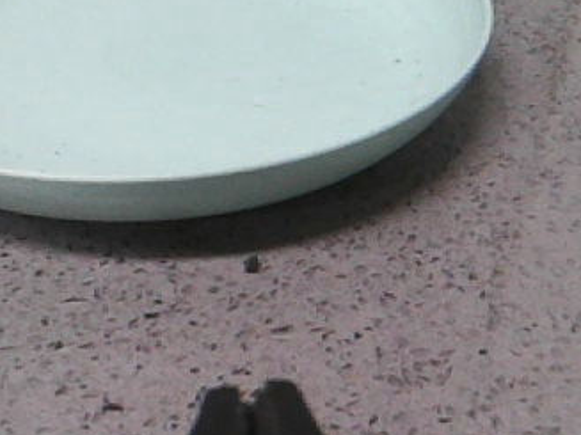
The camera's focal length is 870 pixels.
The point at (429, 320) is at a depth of 190 millimeters.
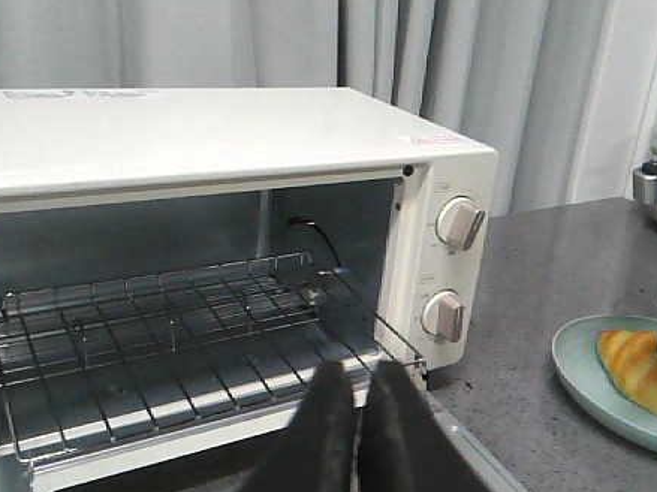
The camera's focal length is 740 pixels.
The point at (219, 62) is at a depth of 701 millimeters.
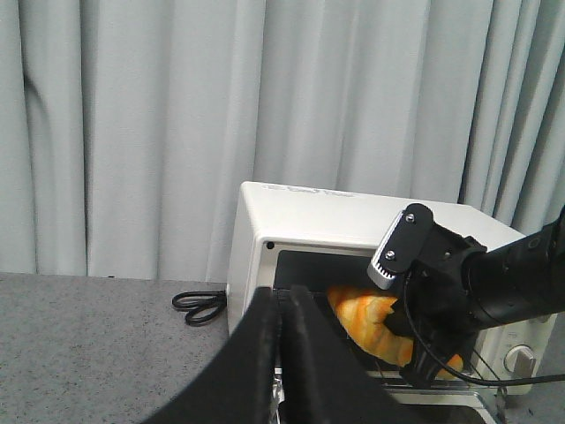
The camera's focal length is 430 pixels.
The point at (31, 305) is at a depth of 590 millimeters.
